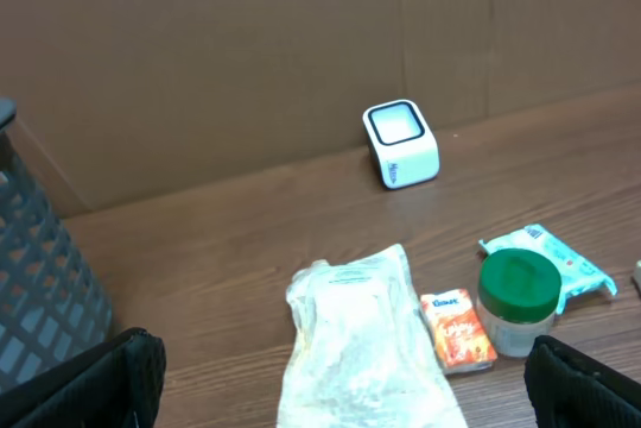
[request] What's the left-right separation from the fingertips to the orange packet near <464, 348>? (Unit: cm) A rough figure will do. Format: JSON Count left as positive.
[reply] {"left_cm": -11}
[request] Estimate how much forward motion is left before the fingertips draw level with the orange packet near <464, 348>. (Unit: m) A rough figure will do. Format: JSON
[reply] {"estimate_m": 0.19}
